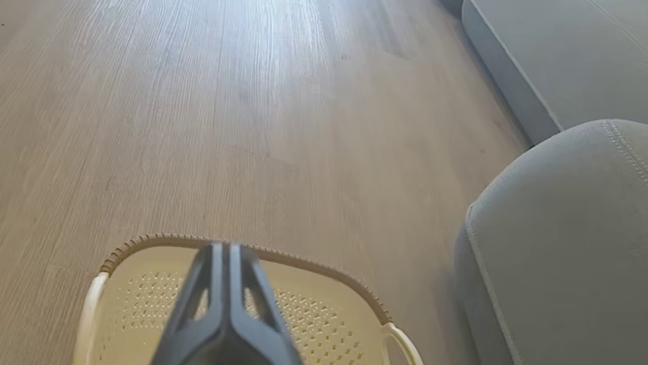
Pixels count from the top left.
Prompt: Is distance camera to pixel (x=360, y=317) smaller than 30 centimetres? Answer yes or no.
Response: No

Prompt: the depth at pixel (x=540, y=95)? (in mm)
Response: 1299 millimetres

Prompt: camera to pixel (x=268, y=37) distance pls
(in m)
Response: 1.14 metres

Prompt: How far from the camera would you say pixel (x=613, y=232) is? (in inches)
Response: 22 inches

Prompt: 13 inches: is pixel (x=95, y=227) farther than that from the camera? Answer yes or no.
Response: Yes

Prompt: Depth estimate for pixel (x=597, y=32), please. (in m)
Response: 1.21 metres

